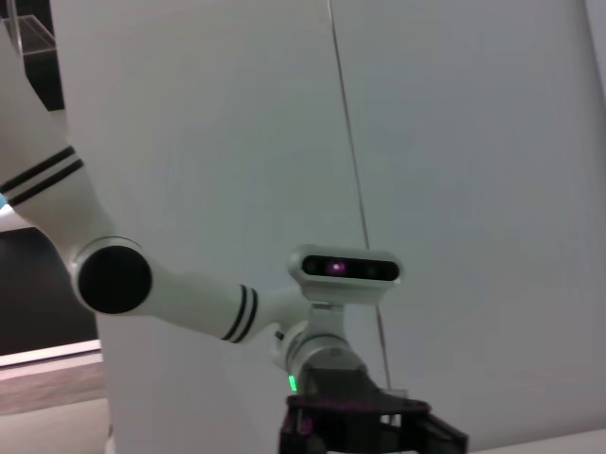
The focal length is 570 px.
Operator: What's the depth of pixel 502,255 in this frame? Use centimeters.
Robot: about 81.8 cm
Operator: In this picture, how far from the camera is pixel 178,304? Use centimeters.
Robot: about 50.5 cm
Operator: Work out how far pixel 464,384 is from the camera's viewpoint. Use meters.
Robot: about 0.815 m
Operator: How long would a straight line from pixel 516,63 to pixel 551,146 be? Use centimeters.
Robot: about 12.7 cm
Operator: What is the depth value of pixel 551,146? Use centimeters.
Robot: about 82.0 cm
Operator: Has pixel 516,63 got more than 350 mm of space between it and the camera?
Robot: yes
